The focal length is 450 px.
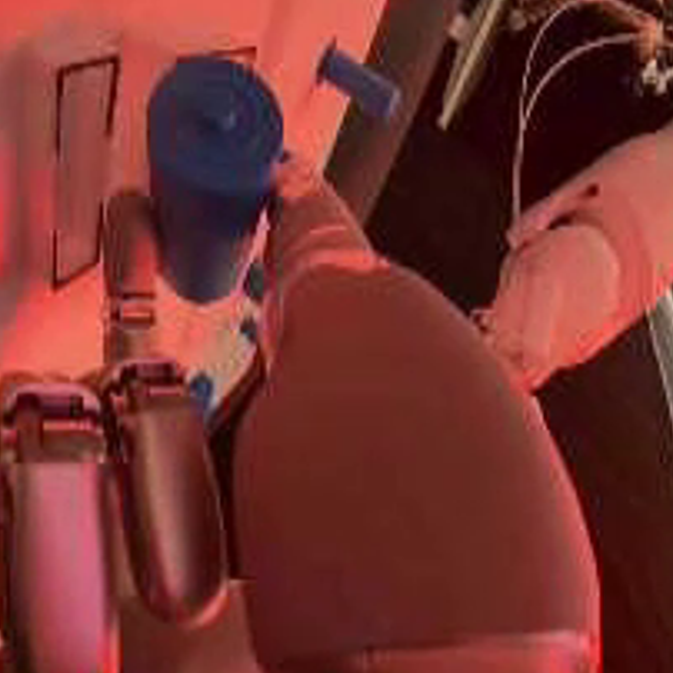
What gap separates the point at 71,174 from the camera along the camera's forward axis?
9.5 centimetres

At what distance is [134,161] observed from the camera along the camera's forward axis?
0.385 ft

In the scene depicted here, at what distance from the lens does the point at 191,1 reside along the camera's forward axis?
0.390 feet

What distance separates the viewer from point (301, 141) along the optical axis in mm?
260

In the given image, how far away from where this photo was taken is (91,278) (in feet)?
0.46

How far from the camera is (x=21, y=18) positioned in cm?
7.1

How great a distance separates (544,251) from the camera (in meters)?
0.34
